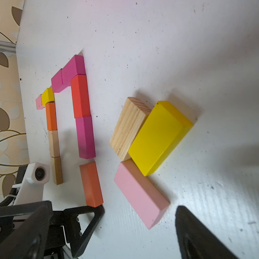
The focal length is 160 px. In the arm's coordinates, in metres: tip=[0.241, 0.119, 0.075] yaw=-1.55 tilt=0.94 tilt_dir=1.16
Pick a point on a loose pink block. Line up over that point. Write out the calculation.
Loose pink block: at (140, 194)
Where the gripper would land: (172, 183)
Offset right in the image ≈ -0.025 m
Offset up in the image ≈ -0.016 m
Image right, in the arm's axes = (cos(yaw), sin(yaw)) = (cos(-1.55), sin(-1.55)) = (0.021, -1.000)
Image up, in the arm's axes = (-sin(yaw), cos(yaw)) = (1.000, 0.021)
Move = offset right * image right + offset up * image up = -0.025 * (0.021, -1.000) + (-0.016) * (1.000, 0.021) = (-0.017, 0.025) m
New position = tip + move = (0.241, 0.119) + (-0.017, 0.025) = (0.224, 0.144) m
Length of the move = sqrt((-0.017)^2 + 0.025^2) = 0.030 m
Lined up before the move (within 0.02 m)? 0.030 >= 0.02, so no
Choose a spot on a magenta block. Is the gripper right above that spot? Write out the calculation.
Magenta block: at (85, 136)
Where the gripper would land: (172, 183)
Offset right in the image ≈ -0.130 m
Offset up in the image ≈ 0.022 m
Image right, in the arm's axes = (cos(yaw), sin(yaw)) = (cos(-1.55), sin(-1.55)) = (0.021, -1.000)
Image up, in the arm's axes = (-sin(yaw), cos(yaw)) = (1.000, 0.021)
Move = offset right * image right + offset up * image up = -0.130 * (0.021, -1.000) + 0.022 * (1.000, 0.021) = (0.019, 0.130) m
New position = tip + move = (0.241, 0.119) + (0.019, 0.130) = (0.260, 0.249) m
Length of the move = sqrt(0.019^2 + 0.130^2) = 0.131 m
Lined up (within 0.02 m)? 0.131 >= 0.02, so no
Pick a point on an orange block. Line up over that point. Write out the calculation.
Orange block: at (91, 183)
Where the gripper would land: (172, 183)
Offset right in the image ≈ -0.117 m
Offset up in the image ≈ -0.042 m
Image right, in the arm's axes = (cos(yaw), sin(yaw)) = (cos(-1.55), sin(-1.55)) = (0.021, -1.000)
Image up, in the arm's axes = (-sin(yaw), cos(yaw)) = (1.000, 0.021)
Move = offset right * image right + offset up * image up = -0.117 * (0.021, -1.000) + (-0.042) * (1.000, 0.021) = (-0.044, 0.116) m
New position = tip + move = (0.241, 0.119) + (-0.044, 0.116) = (0.197, 0.235) m
Length of the move = sqrt((-0.044)^2 + 0.116^2) = 0.124 m
Lined up before the move (within 0.02 m)? 0.124 >= 0.02, so no
